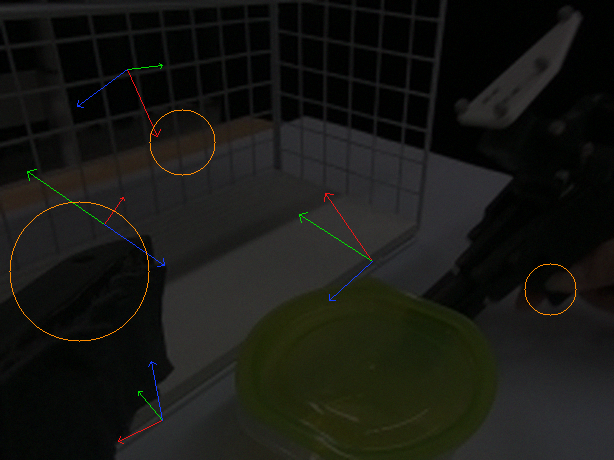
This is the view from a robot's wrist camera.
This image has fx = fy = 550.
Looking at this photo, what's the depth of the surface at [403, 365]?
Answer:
23.5 cm
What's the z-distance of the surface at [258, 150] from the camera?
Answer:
59.0 cm
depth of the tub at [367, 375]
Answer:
23.2 cm
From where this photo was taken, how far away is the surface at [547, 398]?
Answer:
28.5 cm
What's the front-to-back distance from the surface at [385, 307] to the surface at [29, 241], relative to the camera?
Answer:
15.4 cm
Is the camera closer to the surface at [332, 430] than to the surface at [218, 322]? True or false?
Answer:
true
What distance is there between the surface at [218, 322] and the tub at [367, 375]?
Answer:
11.9 cm
